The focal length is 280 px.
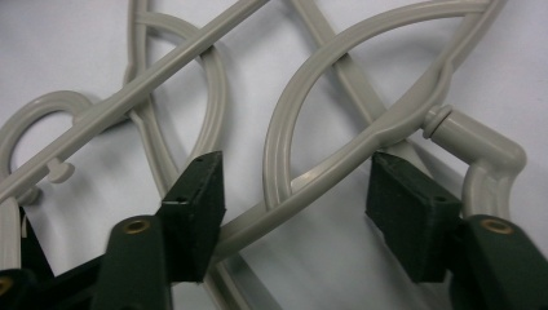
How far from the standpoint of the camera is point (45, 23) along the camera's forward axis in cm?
19.0

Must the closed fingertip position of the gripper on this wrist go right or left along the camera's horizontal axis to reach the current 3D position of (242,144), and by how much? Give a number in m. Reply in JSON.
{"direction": "left", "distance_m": 0.023}

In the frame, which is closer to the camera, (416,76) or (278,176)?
(278,176)

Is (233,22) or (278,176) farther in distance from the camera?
(233,22)

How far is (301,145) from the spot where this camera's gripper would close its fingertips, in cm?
1.5

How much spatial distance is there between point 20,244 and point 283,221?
101 millimetres

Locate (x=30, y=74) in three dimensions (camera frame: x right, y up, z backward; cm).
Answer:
(-15.1, 5.0, -17.3)

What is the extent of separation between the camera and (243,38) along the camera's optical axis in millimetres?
151

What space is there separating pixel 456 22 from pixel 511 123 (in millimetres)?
55

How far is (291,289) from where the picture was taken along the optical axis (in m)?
0.101

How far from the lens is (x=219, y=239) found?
87mm

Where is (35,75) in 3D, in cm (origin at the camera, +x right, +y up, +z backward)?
(-14.7, 4.9, -17.2)

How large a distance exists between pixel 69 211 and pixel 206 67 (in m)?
0.094

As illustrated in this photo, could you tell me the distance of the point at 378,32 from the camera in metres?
0.109

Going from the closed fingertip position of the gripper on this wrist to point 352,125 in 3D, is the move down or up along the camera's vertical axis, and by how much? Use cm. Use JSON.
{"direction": "up", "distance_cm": 1.9}

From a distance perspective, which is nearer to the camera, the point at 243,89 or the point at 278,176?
the point at 278,176

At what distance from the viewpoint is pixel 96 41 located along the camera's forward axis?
6.81 inches

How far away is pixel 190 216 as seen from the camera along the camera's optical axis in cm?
6.7

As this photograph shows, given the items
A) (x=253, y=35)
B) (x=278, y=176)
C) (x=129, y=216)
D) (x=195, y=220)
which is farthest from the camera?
(x=253, y=35)

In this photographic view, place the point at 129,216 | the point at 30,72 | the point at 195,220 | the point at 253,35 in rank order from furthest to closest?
the point at 30,72
the point at 253,35
the point at 129,216
the point at 195,220

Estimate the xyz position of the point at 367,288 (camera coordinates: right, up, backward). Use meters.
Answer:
(0.033, -0.046, -0.097)

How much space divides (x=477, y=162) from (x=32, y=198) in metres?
0.178

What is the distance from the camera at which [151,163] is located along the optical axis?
12.3 centimetres

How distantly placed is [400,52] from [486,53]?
0.035 meters

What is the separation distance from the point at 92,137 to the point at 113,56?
0.062 metres

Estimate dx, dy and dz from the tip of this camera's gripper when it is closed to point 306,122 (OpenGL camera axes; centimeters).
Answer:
(0.6, 2.1, -1.3)

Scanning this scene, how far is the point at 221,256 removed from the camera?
8.8 centimetres
